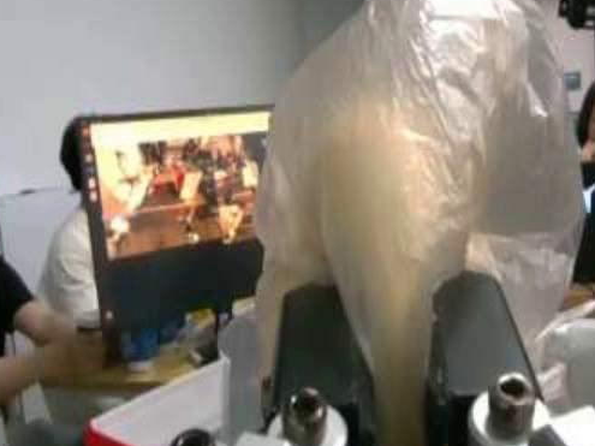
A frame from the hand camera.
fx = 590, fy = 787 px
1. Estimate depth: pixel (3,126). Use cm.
296.0 cm
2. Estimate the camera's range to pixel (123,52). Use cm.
376.7 cm
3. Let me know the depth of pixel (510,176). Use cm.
11.9 cm
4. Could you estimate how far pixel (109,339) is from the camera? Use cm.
146.3 cm
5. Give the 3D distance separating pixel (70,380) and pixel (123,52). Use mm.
2575 mm
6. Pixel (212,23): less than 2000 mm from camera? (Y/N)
N
